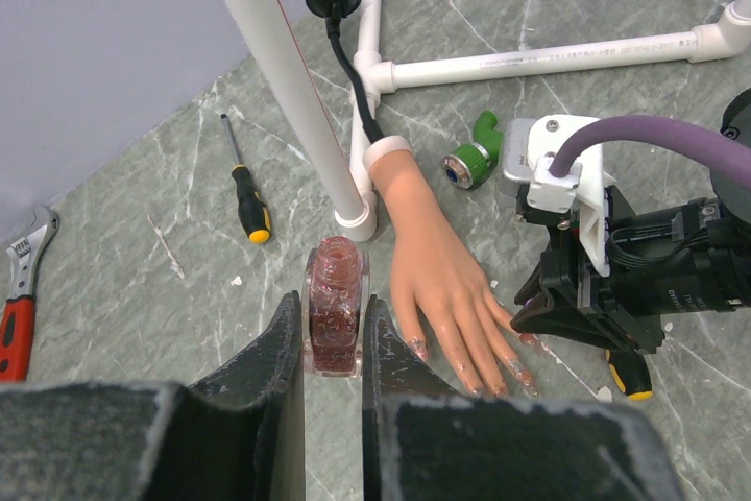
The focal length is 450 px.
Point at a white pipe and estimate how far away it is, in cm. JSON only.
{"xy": [287, 60], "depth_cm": 24.6}
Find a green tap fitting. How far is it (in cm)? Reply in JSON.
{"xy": [471, 161], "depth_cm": 42.7}
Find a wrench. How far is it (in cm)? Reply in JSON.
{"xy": [26, 249], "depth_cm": 54.3}
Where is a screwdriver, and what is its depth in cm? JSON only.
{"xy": [253, 214], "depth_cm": 47.1}
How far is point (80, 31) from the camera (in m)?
0.47
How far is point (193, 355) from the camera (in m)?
0.45
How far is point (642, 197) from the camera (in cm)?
41.3
